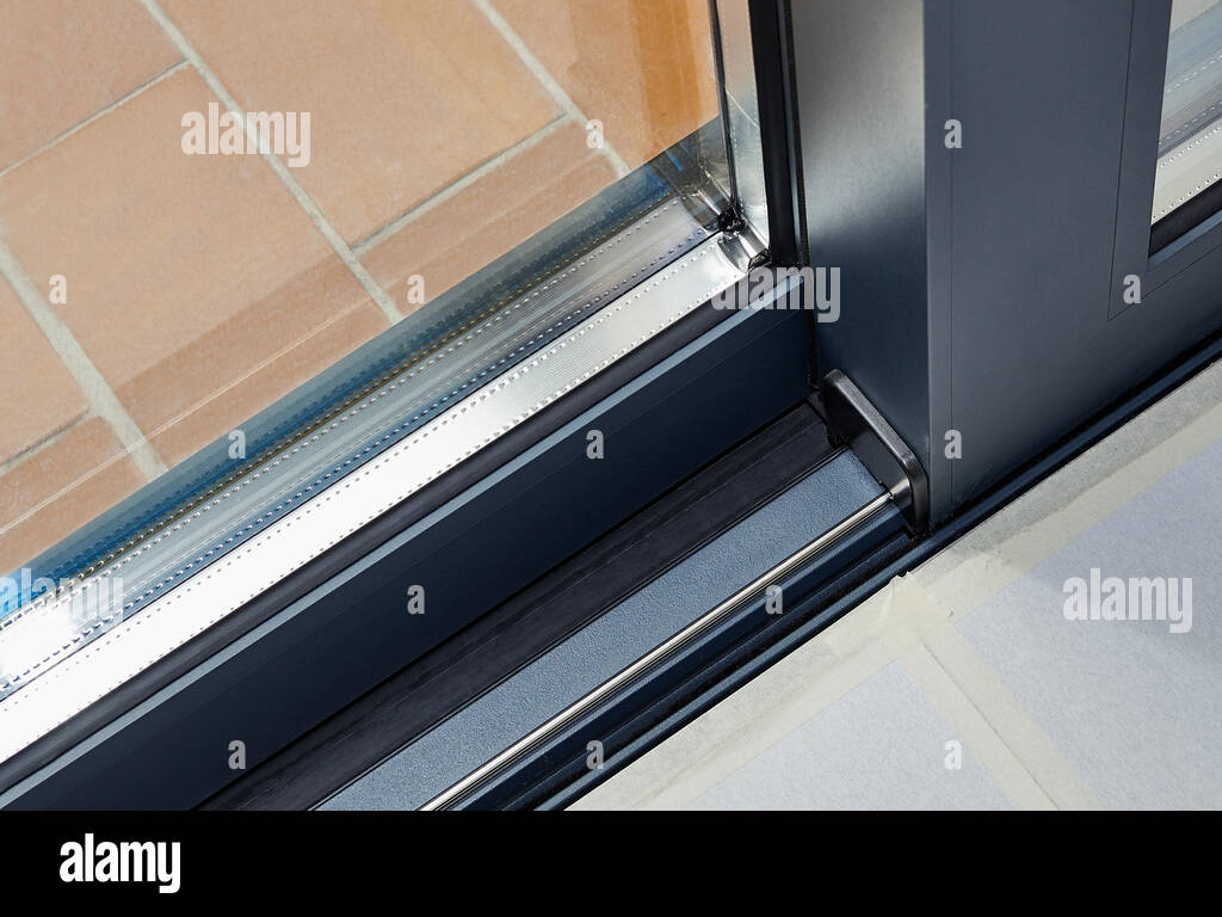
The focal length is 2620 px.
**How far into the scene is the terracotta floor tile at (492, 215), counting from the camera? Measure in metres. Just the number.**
1.55

